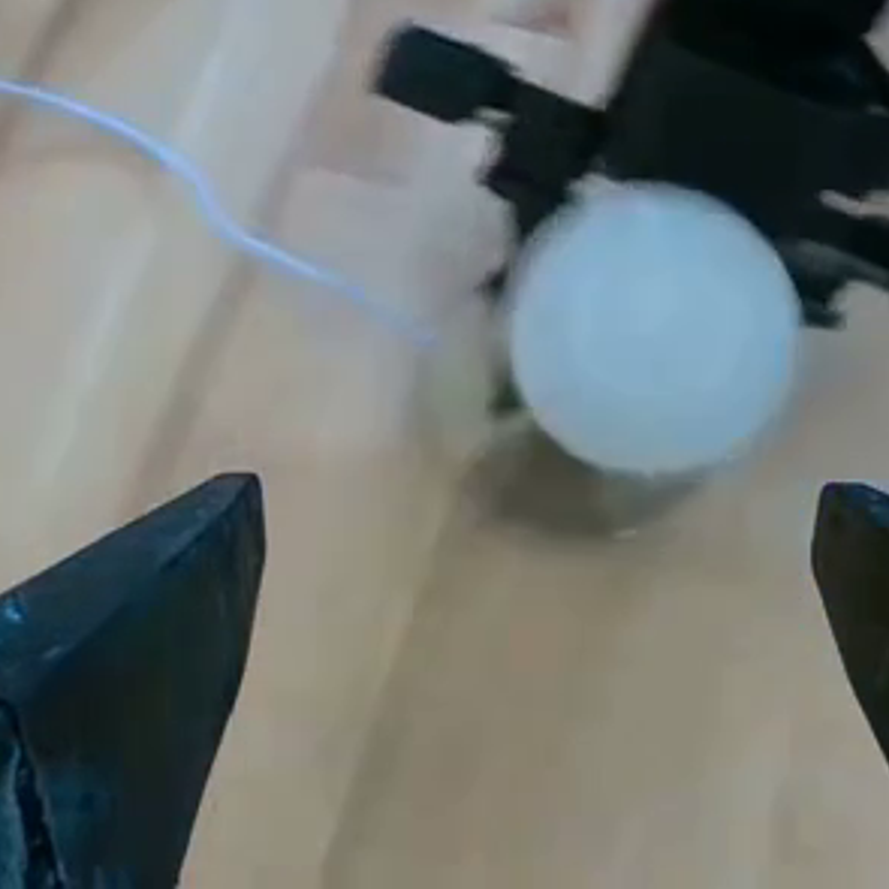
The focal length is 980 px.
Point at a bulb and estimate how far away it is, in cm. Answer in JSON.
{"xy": [658, 305], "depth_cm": 19.7}
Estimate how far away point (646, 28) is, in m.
0.23
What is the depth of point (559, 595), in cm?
31.4
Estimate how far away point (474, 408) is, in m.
0.34
